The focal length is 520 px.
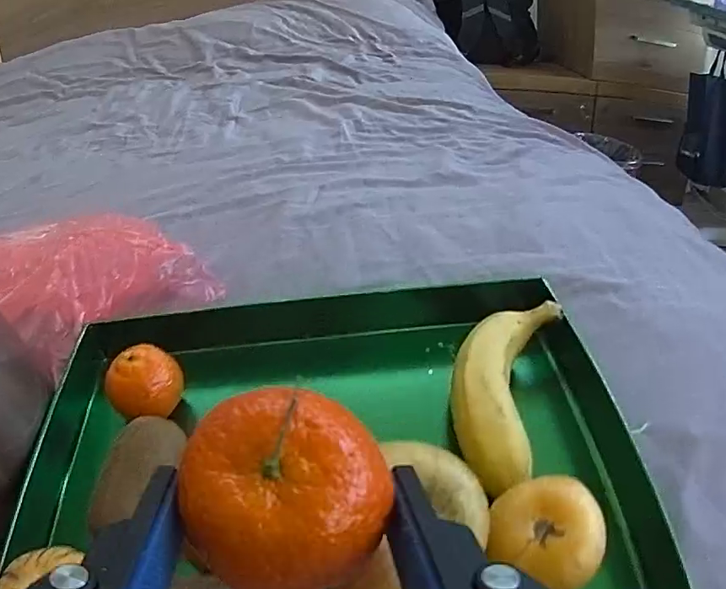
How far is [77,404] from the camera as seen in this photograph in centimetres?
26.9

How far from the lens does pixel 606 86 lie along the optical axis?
1.384 metres

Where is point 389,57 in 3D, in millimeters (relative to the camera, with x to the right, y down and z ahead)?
(73, -529, 1078)

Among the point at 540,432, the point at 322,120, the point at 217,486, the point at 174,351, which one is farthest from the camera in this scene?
the point at 322,120

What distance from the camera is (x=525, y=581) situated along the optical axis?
7.4cm

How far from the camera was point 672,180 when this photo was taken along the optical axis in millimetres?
1565

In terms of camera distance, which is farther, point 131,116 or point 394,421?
point 131,116

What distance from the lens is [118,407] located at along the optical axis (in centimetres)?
25.5

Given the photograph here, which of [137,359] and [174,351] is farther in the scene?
[174,351]

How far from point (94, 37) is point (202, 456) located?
5.042 ft

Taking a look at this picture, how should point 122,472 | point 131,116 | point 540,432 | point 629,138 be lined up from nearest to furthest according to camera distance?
1. point 122,472
2. point 540,432
3. point 131,116
4. point 629,138

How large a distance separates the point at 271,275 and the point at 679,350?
0.291 meters

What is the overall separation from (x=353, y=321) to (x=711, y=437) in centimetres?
23.0

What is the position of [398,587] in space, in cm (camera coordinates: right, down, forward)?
(1.5, 10.1, 16.1)

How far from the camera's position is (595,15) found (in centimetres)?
125.8

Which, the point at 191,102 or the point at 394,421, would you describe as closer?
the point at 394,421

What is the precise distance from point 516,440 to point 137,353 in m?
0.201

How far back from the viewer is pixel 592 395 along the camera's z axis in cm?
25.6

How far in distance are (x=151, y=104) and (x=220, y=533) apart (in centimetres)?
90.4

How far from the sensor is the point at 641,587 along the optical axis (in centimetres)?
18.1

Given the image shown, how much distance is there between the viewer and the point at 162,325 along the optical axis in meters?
0.306

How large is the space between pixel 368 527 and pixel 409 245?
0.317m

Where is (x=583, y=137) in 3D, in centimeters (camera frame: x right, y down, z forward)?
(69.5, -49.0, 146.1)
